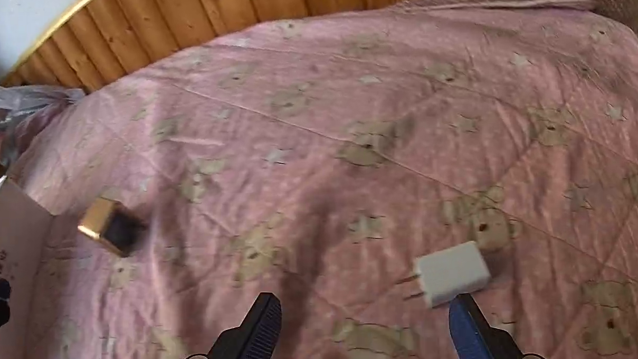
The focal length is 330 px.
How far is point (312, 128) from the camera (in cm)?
31.0
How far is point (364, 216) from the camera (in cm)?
24.8
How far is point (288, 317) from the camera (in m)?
0.21
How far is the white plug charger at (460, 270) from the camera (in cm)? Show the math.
True size ≈ 4.5 cm
Endpoints: (419, 285), (485, 261)
Apparent size = √((485 − 419)² + (285 − 261)²) = 70 px
Distance = focal length × true size ÷ apparent size = 330 × 4.5 ÷ 70 = 21.2 cm
